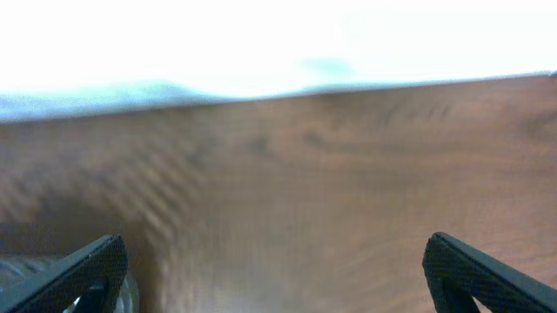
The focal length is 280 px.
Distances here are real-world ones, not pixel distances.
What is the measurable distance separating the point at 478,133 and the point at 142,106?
1.629 feet

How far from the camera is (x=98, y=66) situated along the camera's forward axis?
32.9cm

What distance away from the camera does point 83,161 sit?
404mm

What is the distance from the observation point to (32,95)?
1.223ft

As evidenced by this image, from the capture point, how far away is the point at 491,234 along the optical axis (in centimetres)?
36.6

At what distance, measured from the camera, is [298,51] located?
33.6cm

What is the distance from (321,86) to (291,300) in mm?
294

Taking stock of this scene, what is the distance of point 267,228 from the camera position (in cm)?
37.4

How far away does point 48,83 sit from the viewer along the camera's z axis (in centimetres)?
35.0

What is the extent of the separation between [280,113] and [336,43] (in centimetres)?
13.1

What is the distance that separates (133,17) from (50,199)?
29.1cm

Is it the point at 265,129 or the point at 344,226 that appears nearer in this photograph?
the point at 344,226

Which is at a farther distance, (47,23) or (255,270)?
(255,270)

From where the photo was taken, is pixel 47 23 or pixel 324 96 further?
pixel 324 96

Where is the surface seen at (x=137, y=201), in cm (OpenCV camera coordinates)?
(-19.0, 6.4, 38.7)

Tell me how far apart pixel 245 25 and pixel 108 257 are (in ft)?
0.862

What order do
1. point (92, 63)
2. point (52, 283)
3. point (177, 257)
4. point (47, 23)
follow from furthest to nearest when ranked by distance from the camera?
point (177, 257) → point (92, 63) → point (47, 23) → point (52, 283)

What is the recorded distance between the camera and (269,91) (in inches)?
16.55

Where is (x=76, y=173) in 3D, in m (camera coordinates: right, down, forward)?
(-0.285, 0.026, 0.400)

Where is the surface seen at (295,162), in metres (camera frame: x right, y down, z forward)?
(0.027, 0.010, 0.398)

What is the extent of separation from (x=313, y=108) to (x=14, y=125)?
452 millimetres

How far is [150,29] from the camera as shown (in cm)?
28.2

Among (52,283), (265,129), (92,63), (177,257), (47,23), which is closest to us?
(52,283)
